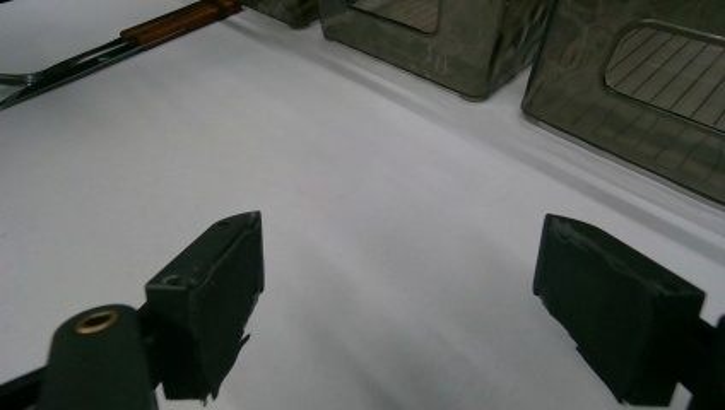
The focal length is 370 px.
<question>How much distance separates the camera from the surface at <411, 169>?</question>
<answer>The depth of the surface at <411, 169> is 18.9cm.</answer>
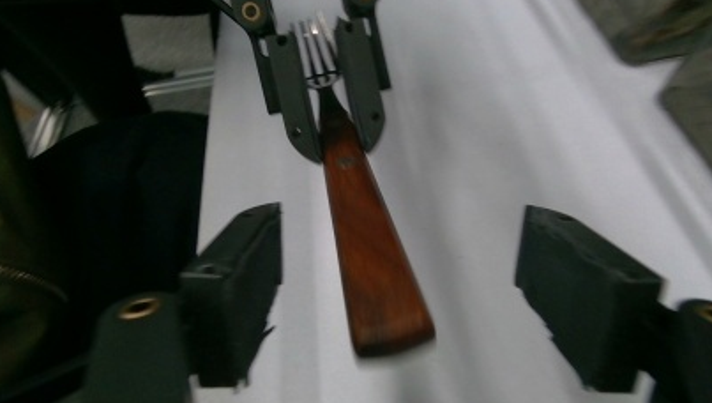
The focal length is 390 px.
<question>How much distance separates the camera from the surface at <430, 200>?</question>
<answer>The depth of the surface at <430, 200> is 19.9cm.</answer>
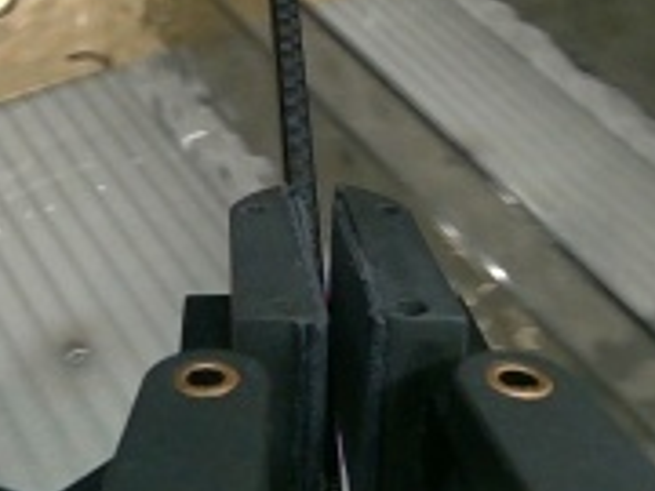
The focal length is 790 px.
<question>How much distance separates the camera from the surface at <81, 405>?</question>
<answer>The depth of the surface at <81, 405> is 22.6cm.</answer>
